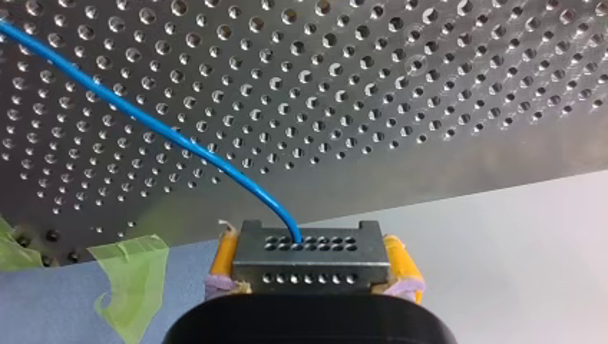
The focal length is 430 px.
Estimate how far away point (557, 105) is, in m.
0.299
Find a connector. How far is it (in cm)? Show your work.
Position in the image: (301, 251)
Opposite edges: (234, 257), (387, 257)
Apparent size = 387 - 234 = 153 px
Physical size ≈ 4.1 cm
Distance from the camera = focal length × physical size / apparent size = 430 × 4.1 / 153 = 11.5 cm
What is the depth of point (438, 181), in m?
0.346
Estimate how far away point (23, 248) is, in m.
0.389
